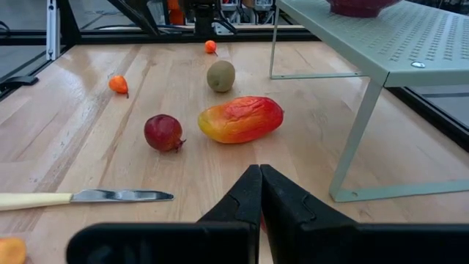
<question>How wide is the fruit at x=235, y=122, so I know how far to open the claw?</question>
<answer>6.2cm</answer>
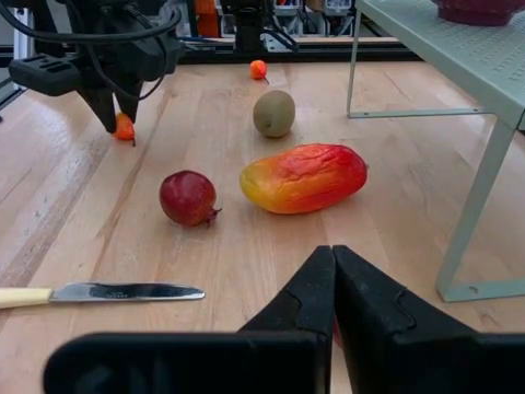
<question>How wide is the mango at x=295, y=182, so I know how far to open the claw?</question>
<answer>6.3cm</answer>
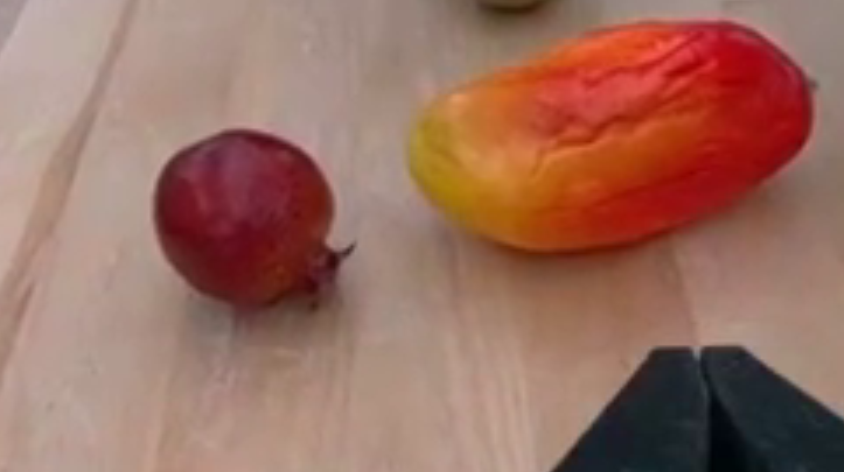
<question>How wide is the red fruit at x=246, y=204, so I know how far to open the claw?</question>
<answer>4.7cm</answer>
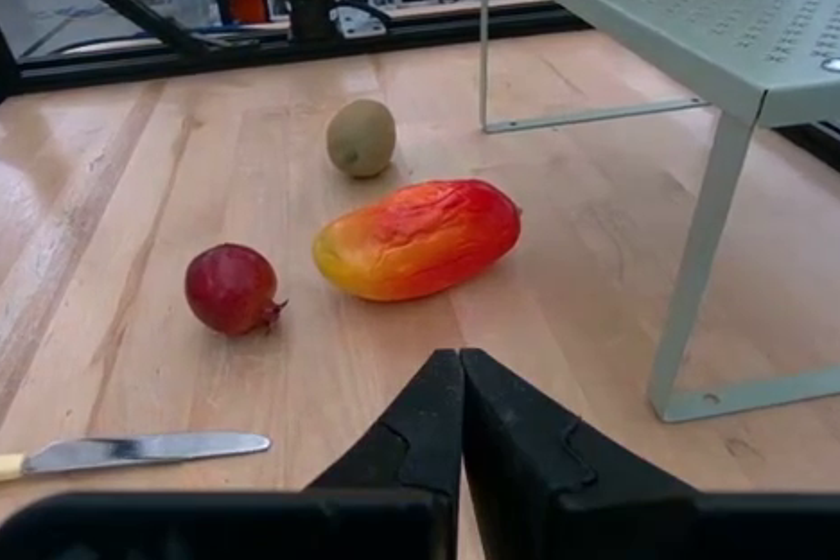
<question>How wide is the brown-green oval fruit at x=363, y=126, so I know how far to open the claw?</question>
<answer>5.2cm</answer>
